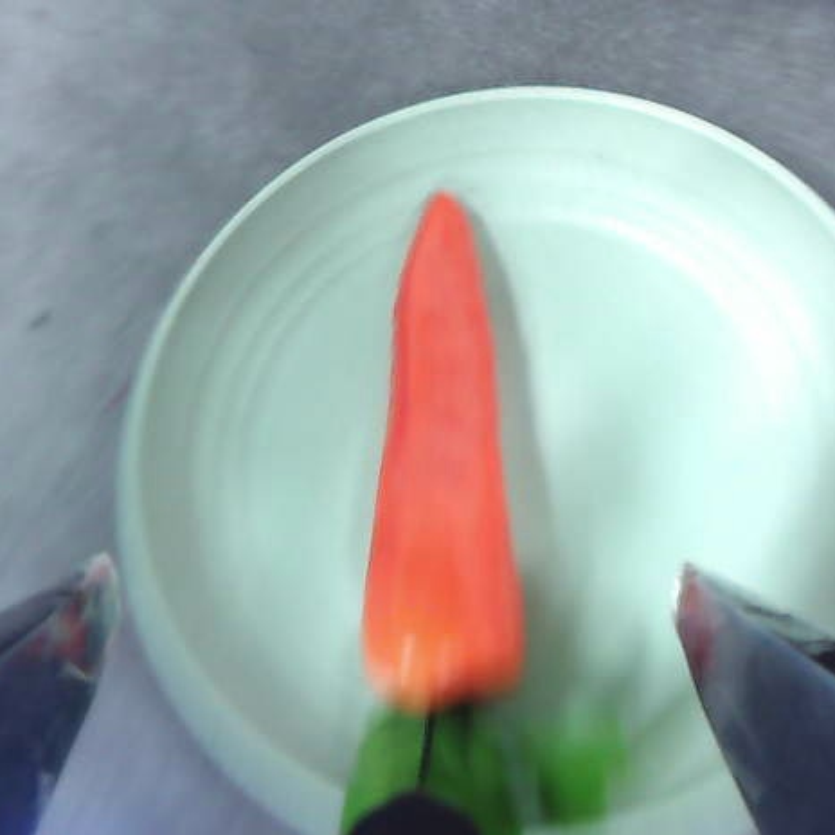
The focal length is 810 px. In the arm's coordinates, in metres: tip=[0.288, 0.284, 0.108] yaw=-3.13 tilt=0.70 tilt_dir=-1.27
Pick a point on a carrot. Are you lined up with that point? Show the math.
Carrot: at (441, 484)
Going straight down, the gripper lands at: (449, 609)
Gap right in the picture: about -0.002 m
Gap up in the picture: about 0.029 m
Picture right, in the arm's axes = (cos(yaw), sin(yaw)) = (cos(-3.13), sin(-3.13)) = (-1.000, -0.012)
Picture up, in the arm's axes = (-sin(yaw), cos(yaw)) = (0.012, -1.000)
Move = gap right * picture right + gap up * picture up = -0.002 * (-1.000, -0.012) + 0.029 * (0.012, -1.000) = (0.002, -0.029) m
Goal = tip + move = (0.288, 0.284) + (0.002, -0.029) = (0.290, 0.255) m
Distance to move = sqrt(0.002^2 + (-0.029)^2) = 0.029 m
Lined up (within 0.02 m)? 0.029 >= 0.02, so no
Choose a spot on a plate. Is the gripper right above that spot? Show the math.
Plate: at (711, 360)
Going straight down, the gripper lands at: (449, 609)
Gap right in the picture: about 0.064 m
Gap up in the picture: about 0.065 m
Picture right, in the arm's axes = (cos(yaw), sin(yaw)) = (cos(-3.13), sin(-3.13)) = (-1.000, -0.012)
Picture up, in the arm's axes = (-sin(yaw), cos(yaw)) = (0.012, -1.000)
Move = gap right * picture right + gap up * picture up = 0.064 * (-1.000, -0.012) + 0.065 * (0.012, -1.000) = (-0.063, -0.066) m
Goal = tip + move = (0.288, 0.284) + (-0.063, -0.066) = (0.225, 0.218) m
Distance to move = sqrt((-0.063)^2 + (-0.066)^2) = 0.091 m
Lined up (within 0.02 m)? 0.091 >= 0.02, so no
